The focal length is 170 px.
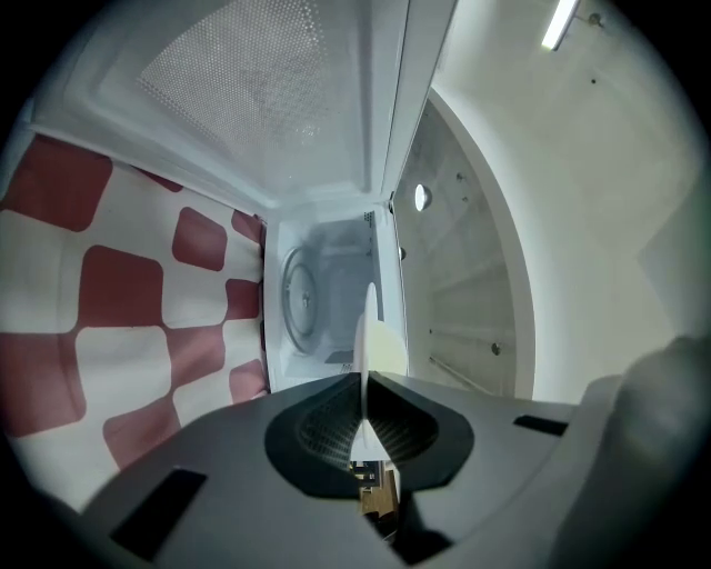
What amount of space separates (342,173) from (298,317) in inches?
11.31

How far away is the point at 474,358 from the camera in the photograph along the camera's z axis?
9.335 feet

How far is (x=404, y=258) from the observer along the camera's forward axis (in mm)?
5480

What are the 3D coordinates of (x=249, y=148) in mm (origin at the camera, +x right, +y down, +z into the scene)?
(-107, -139, 121)

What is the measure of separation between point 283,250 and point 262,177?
14.7 centimetres

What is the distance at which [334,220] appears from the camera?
0.312 metres

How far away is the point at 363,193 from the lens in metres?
0.239

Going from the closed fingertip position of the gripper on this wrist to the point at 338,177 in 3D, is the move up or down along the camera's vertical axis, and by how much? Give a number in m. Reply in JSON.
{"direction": "up", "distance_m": 0.203}

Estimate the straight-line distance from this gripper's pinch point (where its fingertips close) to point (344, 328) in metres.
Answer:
0.418

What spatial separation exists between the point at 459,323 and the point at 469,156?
3.241 meters

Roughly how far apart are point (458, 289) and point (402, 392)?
13.210 feet

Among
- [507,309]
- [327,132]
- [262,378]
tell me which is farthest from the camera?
[507,309]

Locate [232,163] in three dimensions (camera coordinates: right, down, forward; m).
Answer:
(-0.136, -0.136, 0.134)

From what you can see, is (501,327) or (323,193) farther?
(501,327)

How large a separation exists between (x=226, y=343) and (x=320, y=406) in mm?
214

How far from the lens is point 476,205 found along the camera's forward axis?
254.5 cm

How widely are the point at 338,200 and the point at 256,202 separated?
130mm

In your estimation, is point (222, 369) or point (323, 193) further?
point (323, 193)

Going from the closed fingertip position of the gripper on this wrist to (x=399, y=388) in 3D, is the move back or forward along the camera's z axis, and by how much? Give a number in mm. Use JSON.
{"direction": "back", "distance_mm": 27}

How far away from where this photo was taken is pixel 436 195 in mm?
3757

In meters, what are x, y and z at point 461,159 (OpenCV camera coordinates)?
(2.031, -2.510, 2.490)

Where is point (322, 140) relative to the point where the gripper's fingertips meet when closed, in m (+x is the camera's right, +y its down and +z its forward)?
(-0.042, -0.198, 0.021)

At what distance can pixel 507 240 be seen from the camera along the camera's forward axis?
1091mm

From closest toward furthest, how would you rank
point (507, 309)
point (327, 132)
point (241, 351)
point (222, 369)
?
1. point (327, 132)
2. point (222, 369)
3. point (241, 351)
4. point (507, 309)

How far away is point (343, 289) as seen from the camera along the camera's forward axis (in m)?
0.532

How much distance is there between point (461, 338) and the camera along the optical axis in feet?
10.918

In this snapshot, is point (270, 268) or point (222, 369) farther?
point (270, 268)
